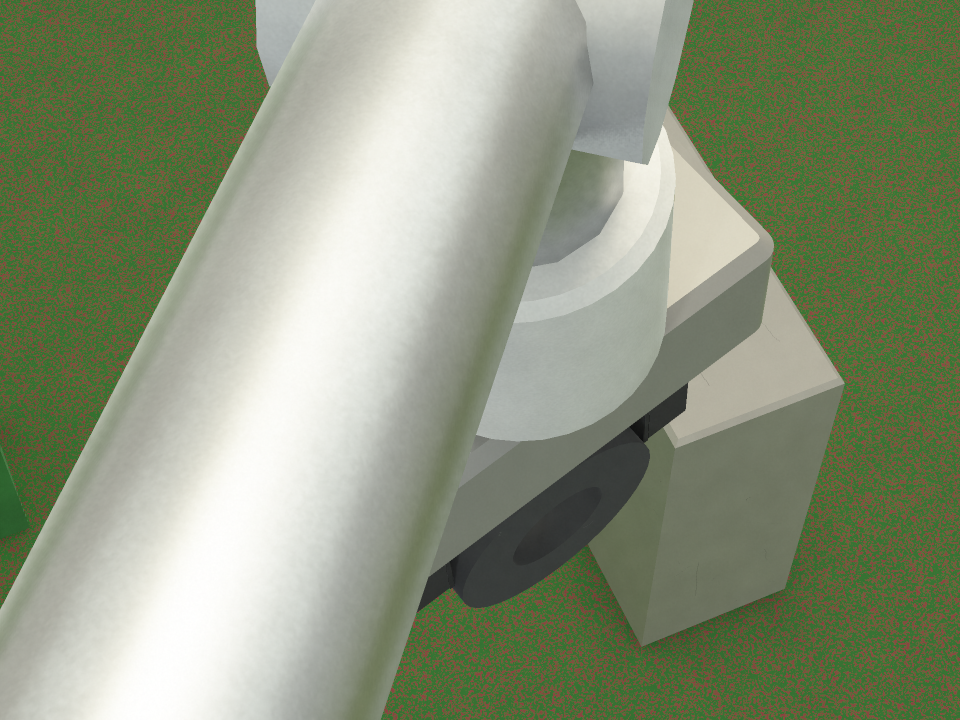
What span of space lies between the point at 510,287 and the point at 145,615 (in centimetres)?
8.3

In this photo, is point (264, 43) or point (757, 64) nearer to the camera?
point (264, 43)

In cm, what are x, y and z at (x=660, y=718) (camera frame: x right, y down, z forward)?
(14.5, 28.8, 160.3)

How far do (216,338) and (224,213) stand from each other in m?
0.029

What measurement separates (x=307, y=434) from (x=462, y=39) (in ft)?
0.255

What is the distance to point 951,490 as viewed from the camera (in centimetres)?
171.9

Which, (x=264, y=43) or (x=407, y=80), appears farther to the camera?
(x=264, y=43)

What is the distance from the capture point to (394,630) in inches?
9.18

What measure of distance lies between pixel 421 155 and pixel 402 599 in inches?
2.52

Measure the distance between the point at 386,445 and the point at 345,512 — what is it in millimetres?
13

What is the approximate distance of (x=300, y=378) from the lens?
23.6 cm

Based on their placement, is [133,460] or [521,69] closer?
[133,460]

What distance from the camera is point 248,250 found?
9.97 inches

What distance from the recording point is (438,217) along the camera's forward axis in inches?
10.31

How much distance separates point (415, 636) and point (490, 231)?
1395 mm

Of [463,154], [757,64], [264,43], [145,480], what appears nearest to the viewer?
[145,480]

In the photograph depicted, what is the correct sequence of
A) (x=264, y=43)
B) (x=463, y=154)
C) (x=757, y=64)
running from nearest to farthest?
1. (x=463, y=154)
2. (x=264, y=43)
3. (x=757, y=64)

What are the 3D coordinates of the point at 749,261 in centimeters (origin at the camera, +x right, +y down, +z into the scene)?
(6.2, -2.3, 46.2)

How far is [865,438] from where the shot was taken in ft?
5.731

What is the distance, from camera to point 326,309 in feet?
0.801

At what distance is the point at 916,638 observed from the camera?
5.388 feet

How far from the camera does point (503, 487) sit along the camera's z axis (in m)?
0.462

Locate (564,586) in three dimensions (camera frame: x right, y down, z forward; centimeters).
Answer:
(7.1, 18.9, 166.7)
